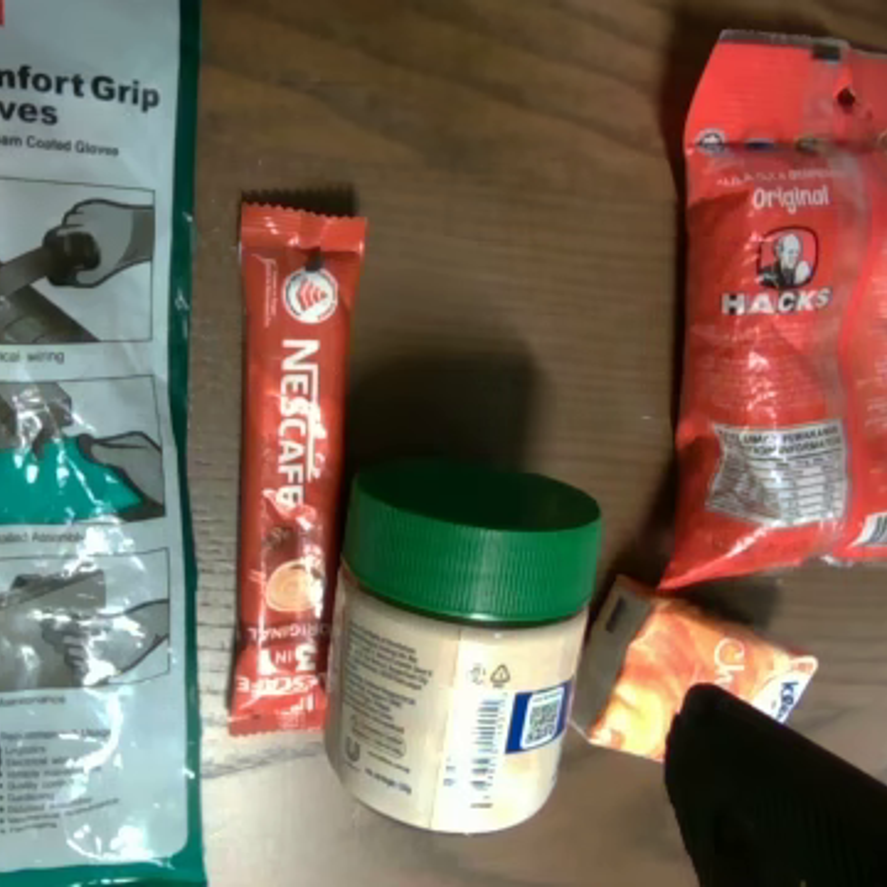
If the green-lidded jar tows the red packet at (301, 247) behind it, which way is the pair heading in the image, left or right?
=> right
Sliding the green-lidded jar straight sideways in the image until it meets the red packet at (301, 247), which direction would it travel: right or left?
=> left
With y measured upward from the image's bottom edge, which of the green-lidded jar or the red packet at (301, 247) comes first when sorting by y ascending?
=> the green-lidded jar
